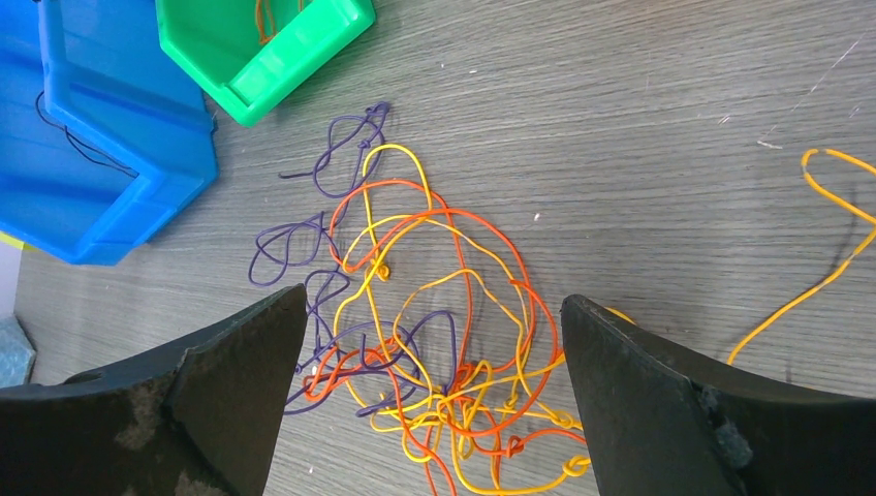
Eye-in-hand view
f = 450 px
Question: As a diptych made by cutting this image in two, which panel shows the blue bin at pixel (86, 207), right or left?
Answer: left

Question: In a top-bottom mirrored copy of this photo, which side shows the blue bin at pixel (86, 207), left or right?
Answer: left

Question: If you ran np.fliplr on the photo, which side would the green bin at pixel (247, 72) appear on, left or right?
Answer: right

